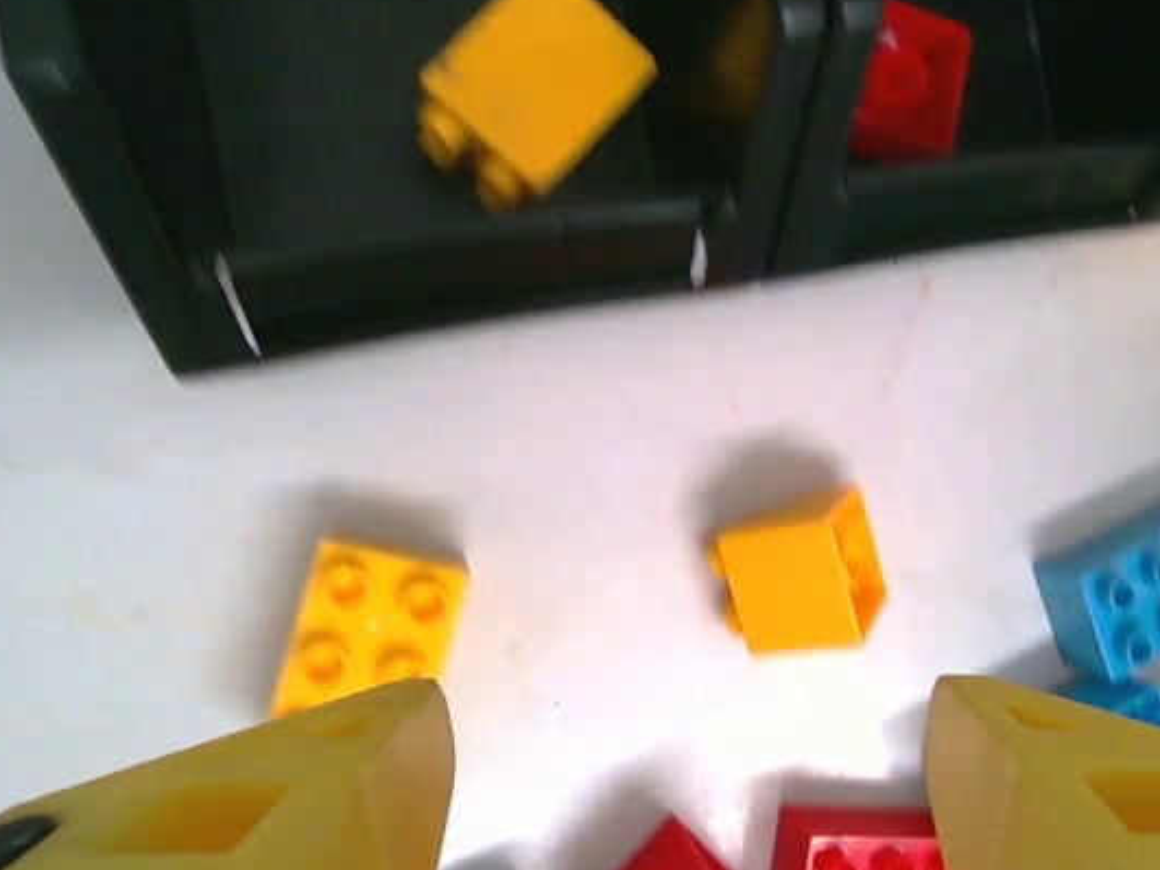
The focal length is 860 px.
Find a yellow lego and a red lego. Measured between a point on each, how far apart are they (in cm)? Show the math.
Yellow lego: pixel (538, 77), depth ≈ 17.5 cm
Red lego: pixel (912, 77), depth ≈ 20.9 cm
Difference in the image plane ≈ 8.7 cm
Depth difference = 20.9 - 17.5 = 3.4 cm
Total distance = √(difference in the image plane² + depth difference²) = √(8.7² + 3.4²) = 9.3 cm
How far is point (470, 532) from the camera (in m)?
0.203
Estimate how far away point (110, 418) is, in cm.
18.2
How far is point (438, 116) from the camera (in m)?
0.174
